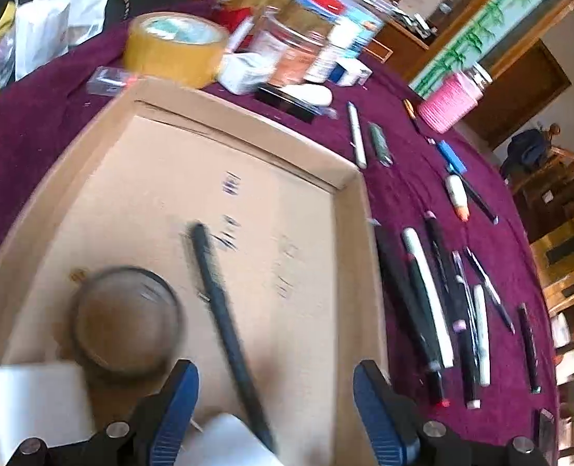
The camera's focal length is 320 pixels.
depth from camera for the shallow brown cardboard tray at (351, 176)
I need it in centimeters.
Maybe 28.3 cm.

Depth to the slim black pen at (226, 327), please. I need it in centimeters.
I'd estimate 16.7 cm.

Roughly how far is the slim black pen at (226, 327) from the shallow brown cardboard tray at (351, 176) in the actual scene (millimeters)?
Around 180 mm.

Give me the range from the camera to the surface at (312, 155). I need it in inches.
The depth is 10.7 in.

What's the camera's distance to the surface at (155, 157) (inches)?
That's 8.7 in.

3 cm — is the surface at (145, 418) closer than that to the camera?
Nope

